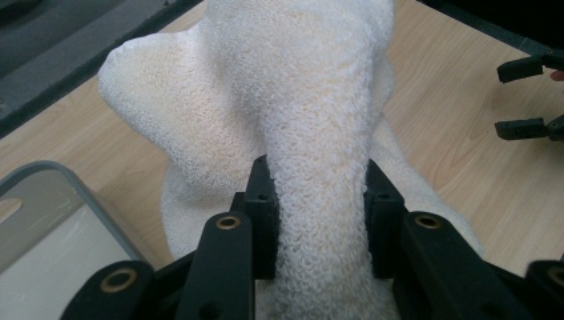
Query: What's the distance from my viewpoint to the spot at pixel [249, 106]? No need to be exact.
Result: 11 cm
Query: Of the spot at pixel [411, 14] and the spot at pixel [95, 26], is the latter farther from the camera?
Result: yes
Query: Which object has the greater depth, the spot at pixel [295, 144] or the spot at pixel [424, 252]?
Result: the spot at pixel [295, 144]
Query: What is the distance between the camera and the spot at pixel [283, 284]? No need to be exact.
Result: 8 cm
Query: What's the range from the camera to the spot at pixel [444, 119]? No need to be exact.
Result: 37 cm
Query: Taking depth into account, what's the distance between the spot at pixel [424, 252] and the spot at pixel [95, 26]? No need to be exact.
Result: 177 cm
